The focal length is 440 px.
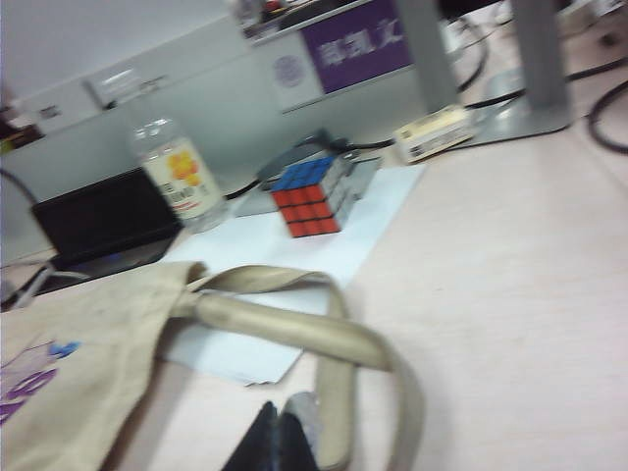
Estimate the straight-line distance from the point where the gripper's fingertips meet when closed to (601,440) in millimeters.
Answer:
182

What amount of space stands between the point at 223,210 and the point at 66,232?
10.87 inches

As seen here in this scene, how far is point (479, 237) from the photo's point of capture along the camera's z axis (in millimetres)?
354

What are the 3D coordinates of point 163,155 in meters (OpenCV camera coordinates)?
(-0.184, -0.092, 0.526)

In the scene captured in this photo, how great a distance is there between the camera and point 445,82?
51.9cm

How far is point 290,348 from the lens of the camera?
1.076 ft

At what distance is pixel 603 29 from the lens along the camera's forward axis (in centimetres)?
63.5

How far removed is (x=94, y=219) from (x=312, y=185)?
405 mm

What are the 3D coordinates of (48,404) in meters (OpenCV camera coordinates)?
(-0.200, 0.126, 0.330)

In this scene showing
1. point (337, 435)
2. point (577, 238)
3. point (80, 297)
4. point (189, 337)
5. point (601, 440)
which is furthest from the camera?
point (80, 297)

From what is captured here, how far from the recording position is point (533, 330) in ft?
0.866

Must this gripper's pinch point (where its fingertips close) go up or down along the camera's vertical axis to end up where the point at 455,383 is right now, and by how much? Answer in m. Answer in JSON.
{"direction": "down", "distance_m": 0.048}

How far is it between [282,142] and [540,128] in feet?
1.034

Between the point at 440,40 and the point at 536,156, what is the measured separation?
172 mm

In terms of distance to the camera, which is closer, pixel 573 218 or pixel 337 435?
pixel 337 435

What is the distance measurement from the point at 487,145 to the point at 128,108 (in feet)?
1.319

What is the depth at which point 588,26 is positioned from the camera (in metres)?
0.663

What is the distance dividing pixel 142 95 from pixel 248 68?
13.0 centimetres

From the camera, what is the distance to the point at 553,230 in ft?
1.080

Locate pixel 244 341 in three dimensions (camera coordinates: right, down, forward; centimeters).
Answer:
(-5.9, 8.6, 35.5)

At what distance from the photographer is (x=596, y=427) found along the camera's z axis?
207 millimetres

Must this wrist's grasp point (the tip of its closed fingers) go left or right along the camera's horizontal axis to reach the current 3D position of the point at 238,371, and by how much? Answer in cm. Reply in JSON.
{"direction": "left", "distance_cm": 5.1}

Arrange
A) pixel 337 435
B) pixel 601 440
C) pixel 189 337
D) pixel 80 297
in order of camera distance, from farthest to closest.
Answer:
pixel 80 297 > pixel 189 337 > pixel 337 435 > pixel 601 440

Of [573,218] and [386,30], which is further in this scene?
[386,30]

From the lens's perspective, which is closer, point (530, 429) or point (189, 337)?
point (530, 429)

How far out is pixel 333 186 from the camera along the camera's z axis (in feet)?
1.445

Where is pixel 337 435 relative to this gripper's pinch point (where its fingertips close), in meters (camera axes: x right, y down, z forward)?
(0.019, 0.075, 0.154)
